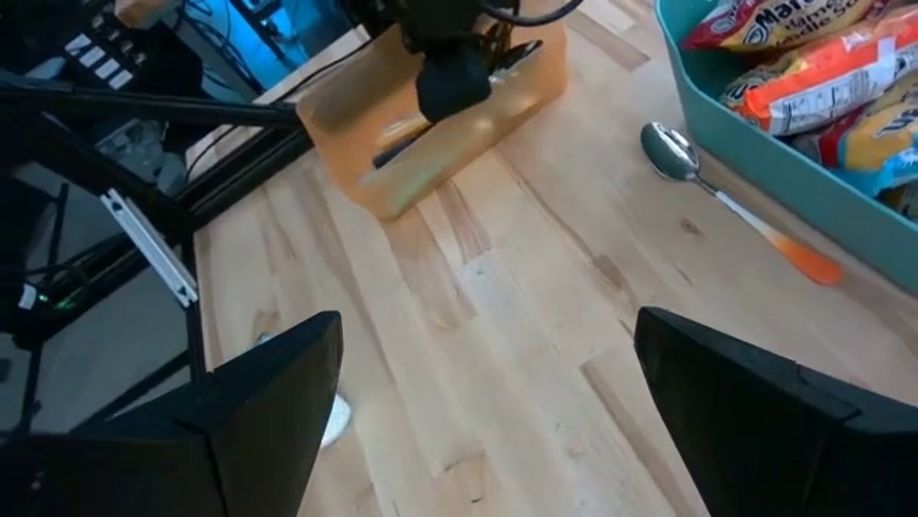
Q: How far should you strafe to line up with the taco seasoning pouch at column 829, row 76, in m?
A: 0.201 meters to the right
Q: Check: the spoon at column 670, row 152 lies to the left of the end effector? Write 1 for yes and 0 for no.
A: 0
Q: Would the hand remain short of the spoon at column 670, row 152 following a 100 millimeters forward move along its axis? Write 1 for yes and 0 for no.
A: 1
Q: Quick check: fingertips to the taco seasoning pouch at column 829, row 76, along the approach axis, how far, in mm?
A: 186 millimeters
